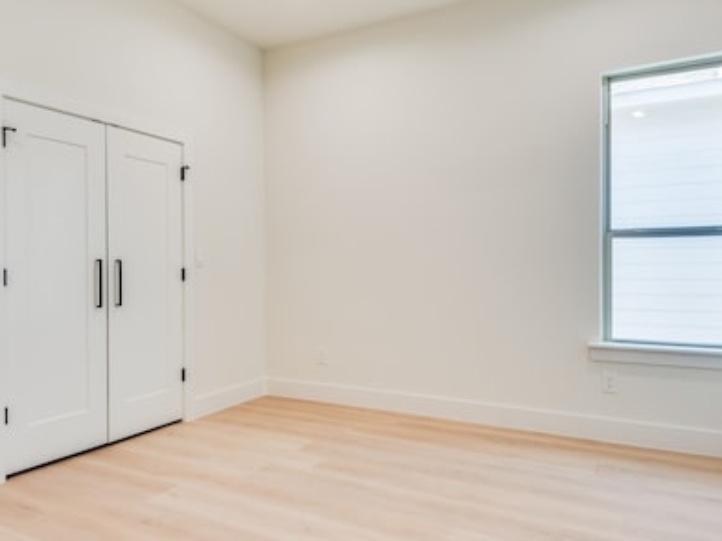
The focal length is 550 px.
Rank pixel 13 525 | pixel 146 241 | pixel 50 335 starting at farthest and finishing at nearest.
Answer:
pixel 146 241 > pixel 50 335 > pixel 13 525

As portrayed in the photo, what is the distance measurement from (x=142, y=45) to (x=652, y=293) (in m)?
3.76

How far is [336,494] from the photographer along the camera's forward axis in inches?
109

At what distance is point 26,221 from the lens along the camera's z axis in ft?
10.1

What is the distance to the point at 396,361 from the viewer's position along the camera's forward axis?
14.1 feet

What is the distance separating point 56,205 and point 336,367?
2390 mm

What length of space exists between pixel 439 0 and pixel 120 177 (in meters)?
2.55

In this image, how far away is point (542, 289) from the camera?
3743 mm

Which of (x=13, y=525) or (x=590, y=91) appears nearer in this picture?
(x=13, y=525)

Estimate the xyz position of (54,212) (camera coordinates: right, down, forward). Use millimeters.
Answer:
(-1787, -336, 3203)

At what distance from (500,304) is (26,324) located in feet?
9.71

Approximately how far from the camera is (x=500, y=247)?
153 inches

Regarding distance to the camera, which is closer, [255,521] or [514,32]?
[255,521]

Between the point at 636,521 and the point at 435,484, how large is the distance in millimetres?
935

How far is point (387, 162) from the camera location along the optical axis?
14.2ft

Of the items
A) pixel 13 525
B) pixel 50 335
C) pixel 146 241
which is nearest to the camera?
pixel 13 525

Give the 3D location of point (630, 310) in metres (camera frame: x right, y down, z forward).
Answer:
(1.74, 0.26, 3.59)

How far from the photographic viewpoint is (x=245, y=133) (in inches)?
185

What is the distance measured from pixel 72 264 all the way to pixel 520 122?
9.97 feet

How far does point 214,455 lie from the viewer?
3.34 metres

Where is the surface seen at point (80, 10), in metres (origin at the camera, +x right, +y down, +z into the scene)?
(-1.72, -1.59, 3.36)

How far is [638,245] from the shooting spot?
356cm

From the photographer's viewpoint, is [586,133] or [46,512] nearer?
[46,512]
